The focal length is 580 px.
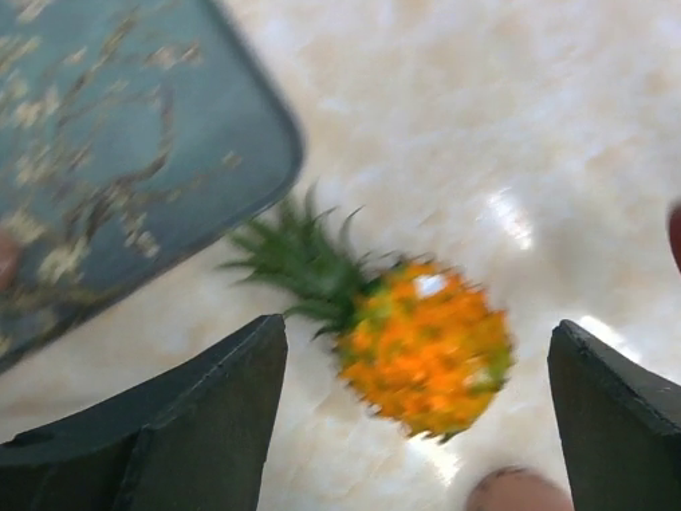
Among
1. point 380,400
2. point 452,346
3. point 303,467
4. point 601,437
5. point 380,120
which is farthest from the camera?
point 380,120

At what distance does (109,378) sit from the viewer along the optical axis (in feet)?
1.331

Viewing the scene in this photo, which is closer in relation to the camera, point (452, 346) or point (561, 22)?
point (452, 346)

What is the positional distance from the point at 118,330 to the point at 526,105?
338 millimetres

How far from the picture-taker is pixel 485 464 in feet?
1.334

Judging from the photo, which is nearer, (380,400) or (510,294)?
(380,400)

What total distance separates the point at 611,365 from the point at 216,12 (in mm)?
406

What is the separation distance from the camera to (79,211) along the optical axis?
0.411m

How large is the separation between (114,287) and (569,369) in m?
0.347

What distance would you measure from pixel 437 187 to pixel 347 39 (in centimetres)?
13.0

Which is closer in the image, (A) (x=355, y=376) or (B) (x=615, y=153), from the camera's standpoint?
(A) (x=355, y=376)

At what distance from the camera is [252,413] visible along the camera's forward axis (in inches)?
4.91

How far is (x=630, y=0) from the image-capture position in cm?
45.0

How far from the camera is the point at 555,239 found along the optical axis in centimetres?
42.7

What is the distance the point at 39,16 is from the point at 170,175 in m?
0.142

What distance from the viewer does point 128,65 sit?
0.424 metres

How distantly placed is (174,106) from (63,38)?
8.8 centimetres

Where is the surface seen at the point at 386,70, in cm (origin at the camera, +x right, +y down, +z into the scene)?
(3.6, -13.9, 43.6)

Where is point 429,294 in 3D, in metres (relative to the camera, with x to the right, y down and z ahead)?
(0.053, 0.023, 0.335)

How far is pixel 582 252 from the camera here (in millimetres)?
426

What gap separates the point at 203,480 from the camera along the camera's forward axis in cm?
9.8

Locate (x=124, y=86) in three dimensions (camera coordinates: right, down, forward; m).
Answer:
(-0.148, -0.117, 0.422)

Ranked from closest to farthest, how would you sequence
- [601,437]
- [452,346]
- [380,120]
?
[601,437], [452,346], [380,120]
